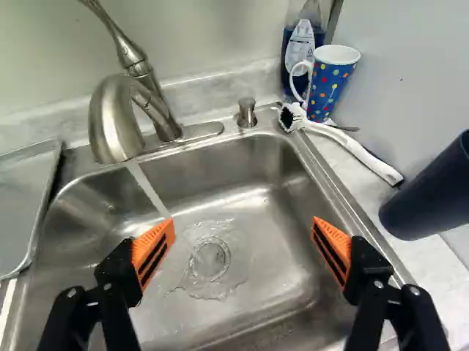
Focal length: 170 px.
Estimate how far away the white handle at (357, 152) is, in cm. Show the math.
Physical span ≈ 20.7 cm
Edges: (311, 121), (400, 181)
Span in the image = √((400 − 311)² + (181 − 121)²) = 107 px
Distance from the camera = focal length × physical span / span in the image = 170 × 20.7 / 107 = 32.9 cm
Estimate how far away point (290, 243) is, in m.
0.472
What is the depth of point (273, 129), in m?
0.438
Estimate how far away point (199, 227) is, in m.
0.517
